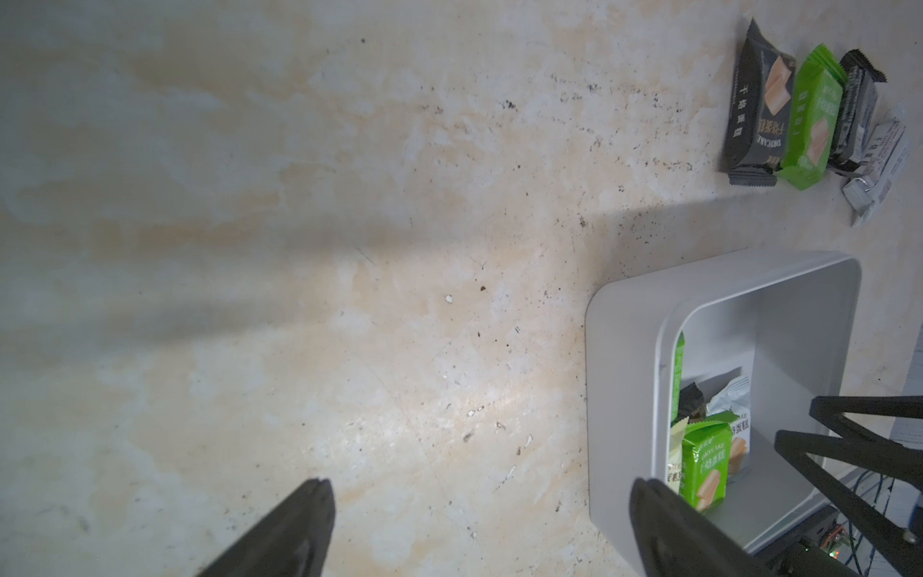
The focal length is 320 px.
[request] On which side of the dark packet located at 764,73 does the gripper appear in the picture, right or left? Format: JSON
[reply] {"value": "left"}
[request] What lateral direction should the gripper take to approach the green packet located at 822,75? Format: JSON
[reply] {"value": "right"}
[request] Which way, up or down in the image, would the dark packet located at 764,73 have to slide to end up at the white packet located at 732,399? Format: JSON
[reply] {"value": "down"}
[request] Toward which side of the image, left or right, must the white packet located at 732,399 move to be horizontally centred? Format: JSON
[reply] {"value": "left"}
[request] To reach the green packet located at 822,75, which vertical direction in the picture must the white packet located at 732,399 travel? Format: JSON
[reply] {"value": "up"}
